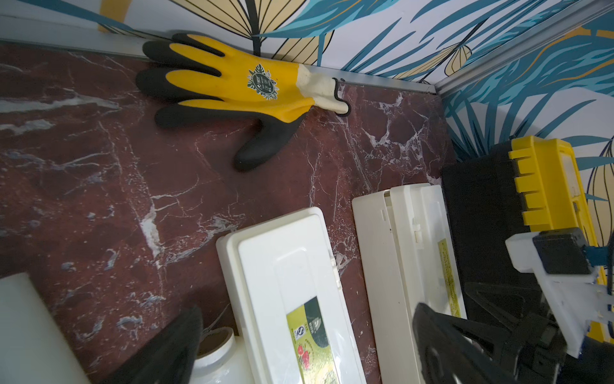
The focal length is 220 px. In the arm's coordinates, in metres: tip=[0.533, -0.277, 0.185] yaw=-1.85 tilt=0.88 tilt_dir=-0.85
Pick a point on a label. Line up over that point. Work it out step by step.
Label: at (305, 323)
Going straight down, the gripper lands at: (252, 288)
Gap right in the picture ≈ 0.045 m
Gap up in the picture ≈ -0.028 m
Picture right, in the arm's axes = (cos(yaw), sin(yaw)) = (cos(-1.85), sin(-1.85)) = (-0.276, -0.961)
Picture up, in the arm's axes = (-sin(yaw), cos(yaw)) = (0.961, -0.276)
Move = gap right × picture right + gap up × picture up = 0.045 × (-0.276, -0.961) + (-0.028) × (0.961, -0.276) = (-0.039, -0.036) m
New position = tip + move = (0.533, -0.277) + (-0.039, -0.036) = (0.494, -0.313) m
Length of the move = √((-0.039)² + (-0.036)²) = 0.053 m
Lined up before moving (within 0.02 m)? 0.053 ≥ 0.02, so no
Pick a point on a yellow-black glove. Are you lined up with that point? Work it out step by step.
Yellow-black glove: at (227, 83)
Going straight down, the gripper lands at: (252, 288)
Gap right in the picture ≈ -0.018 m
Gap up in the picture ≈ 0.188 m
Picture right, in the arm's axes = (cos(yaw), sin(yaw)) = (cos(-1.85), sin(-1.85)) = (-0.276, -0.961)
Picture up, in the arm's axes = (-sin(yaw), cos(yaw)) = (0.961, -0.276)
Move = gap right × picture right + gap up × picture up = -0.018 × (-0.276, -0.961) + 0.188 × (0.961, -0.276) = (0.186, -0.035) m
New position = tip + move = (0.533, -0.277) + (0.186, -0.035) = (0.719, -0.312) m
Length of the move = √(0.186² + (-0.035)²) = 0.189 m
Lined up (within 0.02 m)? 0.189 ≥ 0.02, so no
